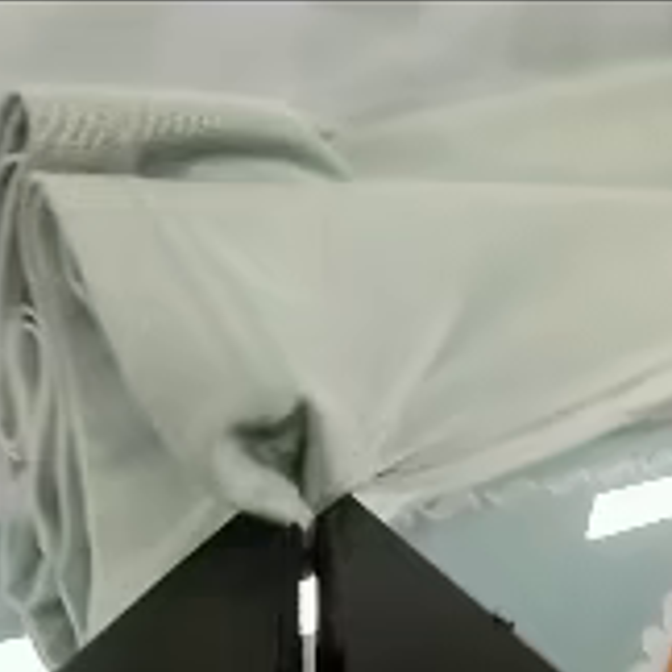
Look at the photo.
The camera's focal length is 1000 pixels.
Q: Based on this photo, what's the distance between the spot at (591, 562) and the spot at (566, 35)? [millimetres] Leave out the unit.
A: 214
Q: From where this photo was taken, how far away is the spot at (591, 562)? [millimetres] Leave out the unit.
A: 408
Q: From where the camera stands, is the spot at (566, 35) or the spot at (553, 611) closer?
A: spot at (566, 35)
